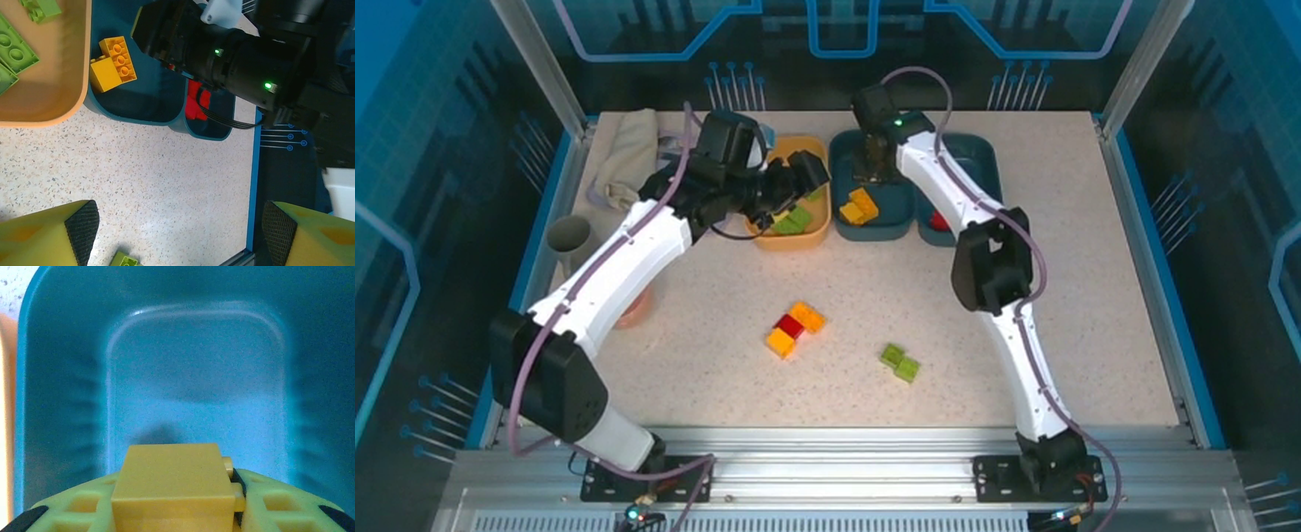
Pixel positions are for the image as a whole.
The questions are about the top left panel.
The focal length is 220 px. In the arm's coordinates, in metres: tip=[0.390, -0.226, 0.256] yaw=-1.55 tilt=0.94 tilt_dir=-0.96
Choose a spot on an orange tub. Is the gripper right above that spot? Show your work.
Orange tub: pixel (55, 113)
Spot straight below the gripper: (29, 159)
Offset right in the image: about 0.012 m
Offset up in the image: about 0.053 m
Image right, in the arm's axes = (cos(yaw), sin(yaw)) = (cos(-1.55), sin(-1.55)) = (0.021, -1.000)
Image up, in the arm's axes = (-sin(yaw), cos(yaw)) = (1.000, 0.021)
Move = offset right * image right + offset up * image up = 0.012 * (0.021, -1.000) + 0.053 * (1.000, 0.021) = (0.053, -0.011) m
Target = tip + move = (0.390, -0.226) + (0.053, -0.011) = (0.443, -0.237) m
Distance to move = sqrt(0.053^2 + (-0.011)^2) = 0.054 m
Lined up (within 0.02 m)? 0.054 >= 0.02, so no
